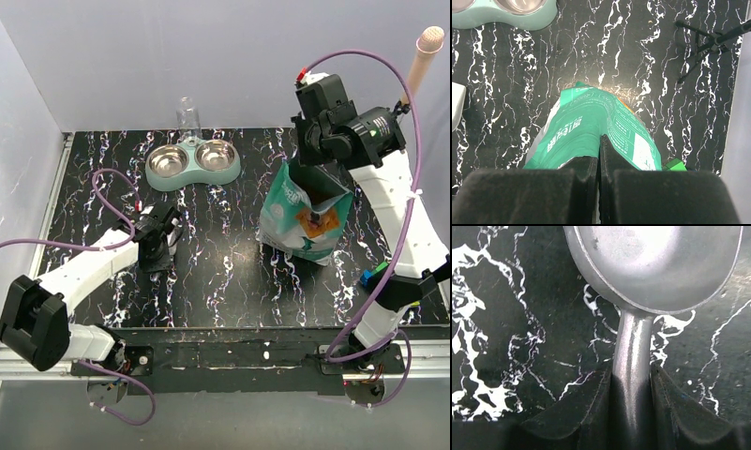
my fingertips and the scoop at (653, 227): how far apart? It measures 69 millimetres.
